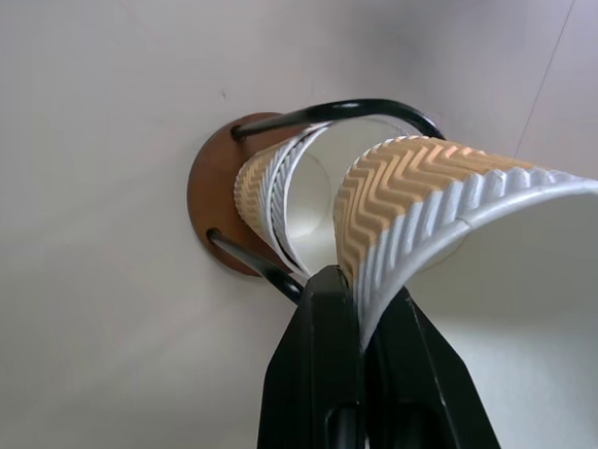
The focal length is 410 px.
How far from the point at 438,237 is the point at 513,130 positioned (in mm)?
391

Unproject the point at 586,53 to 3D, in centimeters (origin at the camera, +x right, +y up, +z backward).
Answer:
(30.5, 18.2, -42.4)

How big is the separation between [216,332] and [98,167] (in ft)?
0.426

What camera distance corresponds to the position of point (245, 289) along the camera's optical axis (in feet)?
0.928

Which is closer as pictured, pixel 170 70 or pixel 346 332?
pixel 346 332

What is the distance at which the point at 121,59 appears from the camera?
0.230m

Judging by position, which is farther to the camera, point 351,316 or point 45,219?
point 45,219

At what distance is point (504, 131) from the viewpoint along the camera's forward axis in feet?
1.280

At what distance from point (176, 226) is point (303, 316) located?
0.202 m

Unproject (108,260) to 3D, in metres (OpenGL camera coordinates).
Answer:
(-0.114, -0.021, -0.242)

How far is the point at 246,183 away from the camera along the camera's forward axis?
22.7 cm

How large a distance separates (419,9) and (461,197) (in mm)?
308

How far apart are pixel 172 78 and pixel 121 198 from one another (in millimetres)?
77

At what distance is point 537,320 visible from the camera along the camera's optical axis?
0.368ft

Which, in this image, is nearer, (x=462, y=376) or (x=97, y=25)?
(x=462, y=376)

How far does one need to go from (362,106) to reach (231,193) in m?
0.127

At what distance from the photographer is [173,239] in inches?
10.11

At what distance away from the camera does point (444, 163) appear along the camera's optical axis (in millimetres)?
88

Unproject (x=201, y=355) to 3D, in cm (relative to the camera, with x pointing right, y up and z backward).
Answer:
(-6.7, -9.0, -27.6)

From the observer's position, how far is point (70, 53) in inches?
8.63

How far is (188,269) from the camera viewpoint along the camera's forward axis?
26.4 centimetres
